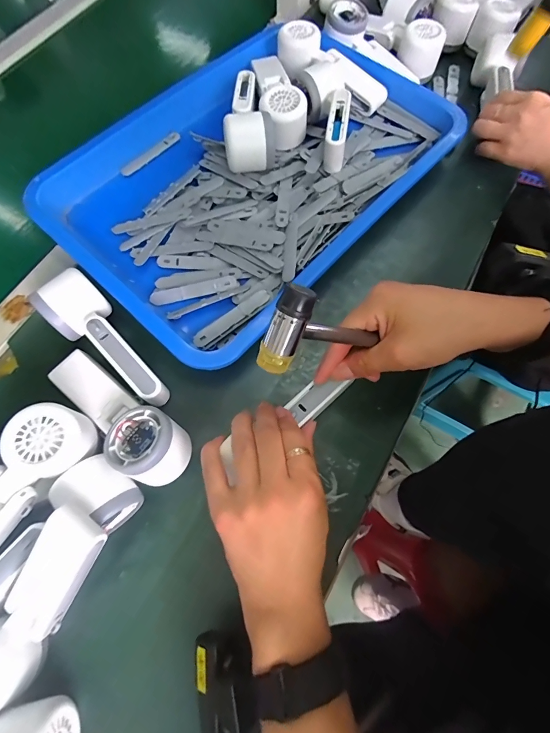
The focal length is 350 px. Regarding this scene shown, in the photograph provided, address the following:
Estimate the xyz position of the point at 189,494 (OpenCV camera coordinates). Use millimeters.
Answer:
(-81, 122, 336)

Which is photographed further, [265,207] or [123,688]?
[265,207]

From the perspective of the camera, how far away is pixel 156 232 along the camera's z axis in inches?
16.34

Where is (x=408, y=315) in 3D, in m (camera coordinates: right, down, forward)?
(0.099, -0.038, 0.261)

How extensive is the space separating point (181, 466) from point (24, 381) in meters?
0.206

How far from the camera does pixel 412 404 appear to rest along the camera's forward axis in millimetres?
352

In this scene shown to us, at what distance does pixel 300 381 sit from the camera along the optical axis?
364 mm

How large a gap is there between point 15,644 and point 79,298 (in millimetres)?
281

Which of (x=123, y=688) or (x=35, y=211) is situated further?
(x=35, y=211)

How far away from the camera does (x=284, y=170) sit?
0.436 metres

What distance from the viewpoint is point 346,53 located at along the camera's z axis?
493 millimetres

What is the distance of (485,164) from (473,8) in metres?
0.252

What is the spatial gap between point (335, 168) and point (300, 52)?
0.610 feet

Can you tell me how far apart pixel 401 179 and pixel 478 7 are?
0.332m

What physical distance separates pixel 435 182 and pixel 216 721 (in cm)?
57.3

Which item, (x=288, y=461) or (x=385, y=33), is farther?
(x=385, y=33)

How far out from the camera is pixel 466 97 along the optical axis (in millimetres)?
499

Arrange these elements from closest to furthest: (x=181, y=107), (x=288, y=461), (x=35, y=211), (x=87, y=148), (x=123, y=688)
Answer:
(x=288, y=461) < (x=123, y=688) < (x=35, y=211) < (x=87, y=148) < (x=181, y=107)

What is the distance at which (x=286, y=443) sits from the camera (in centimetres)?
25.8

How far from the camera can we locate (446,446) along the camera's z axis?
3.459ft

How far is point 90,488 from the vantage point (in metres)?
0.278

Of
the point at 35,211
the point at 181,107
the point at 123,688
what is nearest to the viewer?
the point at 123,688

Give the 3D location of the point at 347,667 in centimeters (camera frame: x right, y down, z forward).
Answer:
(10.4, 43.1, 50.6)
